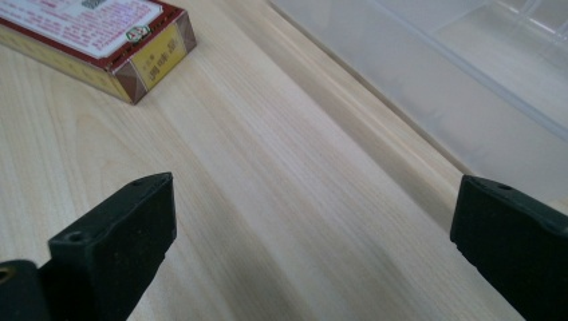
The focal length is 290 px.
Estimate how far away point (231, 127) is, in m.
0.154
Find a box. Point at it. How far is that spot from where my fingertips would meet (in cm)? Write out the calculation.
Where the fingertips would meet: pixel (306, 177), depth ≈ 11.2 cm
Box: pixel (115, 43), depth ≈ 15.1 cm
Ahead = object depth − fingertip depth = 15.1 − 11.2 = 3.9 cm
Right of the fingertips ≈ -9.6 cm
Down from the fingertips ≈ -6.8 cm
Total distance = √(ahead² + right² + down²) = √(3.9² + (-9.6)² + (-6.8)²) = 12.4 cm
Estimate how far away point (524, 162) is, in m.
0.108
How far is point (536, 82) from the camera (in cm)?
17.1
